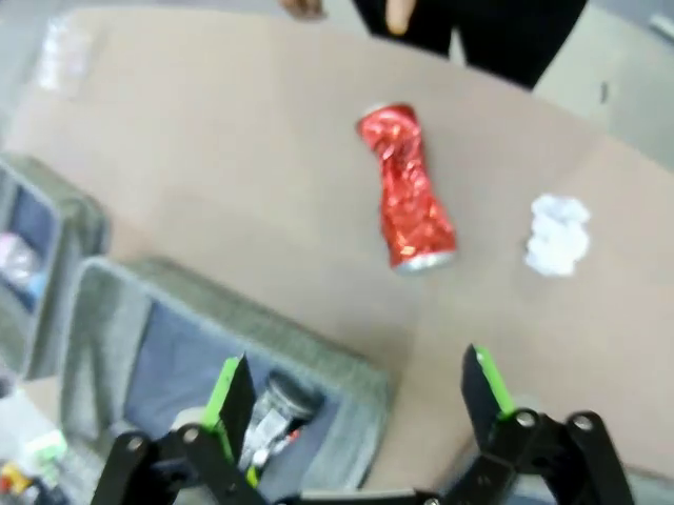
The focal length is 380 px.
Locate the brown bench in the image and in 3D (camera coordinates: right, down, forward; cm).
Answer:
(212, 158), at (-12.4, -10.4, 36.6)

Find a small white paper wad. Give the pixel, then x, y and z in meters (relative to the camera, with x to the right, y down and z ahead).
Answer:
(558, 235), at (0.175, -0.021, 0.268)

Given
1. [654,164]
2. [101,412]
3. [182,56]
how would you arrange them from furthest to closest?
[182,56], [101,412], [654,164]

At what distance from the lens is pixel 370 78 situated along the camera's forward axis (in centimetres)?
33.4

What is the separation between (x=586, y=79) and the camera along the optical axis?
106.4cm

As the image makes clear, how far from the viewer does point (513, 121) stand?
11.87 inches

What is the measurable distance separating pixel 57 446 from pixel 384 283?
2.413ft

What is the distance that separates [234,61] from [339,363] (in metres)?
0.33

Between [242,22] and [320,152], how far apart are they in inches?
7.76

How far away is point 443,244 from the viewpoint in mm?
268

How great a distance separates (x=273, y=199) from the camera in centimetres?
34.8

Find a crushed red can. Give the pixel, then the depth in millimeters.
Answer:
[405, 201], 279 millimeters

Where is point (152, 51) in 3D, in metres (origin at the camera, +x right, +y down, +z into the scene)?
(-0.233, -0.268, 0.399)

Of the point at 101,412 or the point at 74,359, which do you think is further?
the point at 101,412

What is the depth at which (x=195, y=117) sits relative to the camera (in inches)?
14.75

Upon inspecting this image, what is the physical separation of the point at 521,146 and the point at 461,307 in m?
0.15

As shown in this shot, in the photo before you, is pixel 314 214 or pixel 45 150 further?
pixel 45 150

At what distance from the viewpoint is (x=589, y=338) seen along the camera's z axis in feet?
0.91

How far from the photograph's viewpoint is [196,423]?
3.96 inches

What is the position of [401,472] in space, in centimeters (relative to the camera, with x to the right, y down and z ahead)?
(5.9, 19.0, 30.7)
